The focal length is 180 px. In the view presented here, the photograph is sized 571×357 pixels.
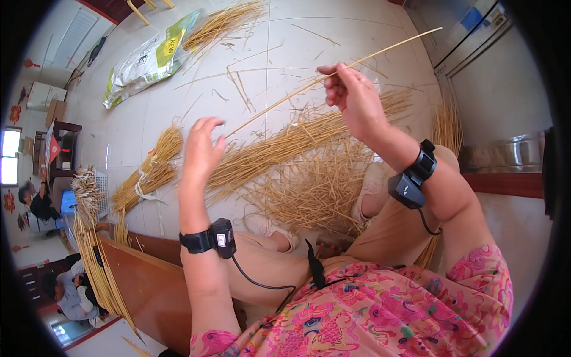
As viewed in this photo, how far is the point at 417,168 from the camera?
0.695 feet

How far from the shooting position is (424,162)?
0.662ft

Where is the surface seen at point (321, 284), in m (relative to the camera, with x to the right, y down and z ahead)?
(0.093, 0.242, 0.340)

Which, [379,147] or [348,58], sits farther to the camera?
[348,58]

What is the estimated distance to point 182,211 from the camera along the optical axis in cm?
27.3

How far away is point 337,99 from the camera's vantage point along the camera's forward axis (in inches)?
10.80

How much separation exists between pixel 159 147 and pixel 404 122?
117.1 cm

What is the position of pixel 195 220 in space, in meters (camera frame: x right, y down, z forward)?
(-0.140, 0.079, 0.278)

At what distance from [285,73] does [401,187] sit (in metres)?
0.726

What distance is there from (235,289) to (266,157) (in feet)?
1.582

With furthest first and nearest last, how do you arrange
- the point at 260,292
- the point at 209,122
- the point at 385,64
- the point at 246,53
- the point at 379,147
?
1. the point at 246,53
2. the point at 385,64
3. the point at 260,292
4. the point at 209,122
5. the point at 379,147

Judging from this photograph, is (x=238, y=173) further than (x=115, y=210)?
No

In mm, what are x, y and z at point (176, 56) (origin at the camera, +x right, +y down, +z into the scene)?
(-561, -640, 727)

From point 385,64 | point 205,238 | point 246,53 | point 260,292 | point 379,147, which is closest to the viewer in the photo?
point 379,147

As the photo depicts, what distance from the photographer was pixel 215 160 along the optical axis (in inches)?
11.95

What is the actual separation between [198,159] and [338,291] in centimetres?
33.8

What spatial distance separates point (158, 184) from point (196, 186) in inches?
27.71

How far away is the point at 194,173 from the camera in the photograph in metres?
0.276

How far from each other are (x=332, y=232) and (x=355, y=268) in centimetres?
30.1

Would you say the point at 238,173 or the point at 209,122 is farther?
the point at 238,173

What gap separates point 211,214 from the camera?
75.3 cm

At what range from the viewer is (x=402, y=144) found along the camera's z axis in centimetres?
21.0

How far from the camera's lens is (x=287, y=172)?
28.66 inches
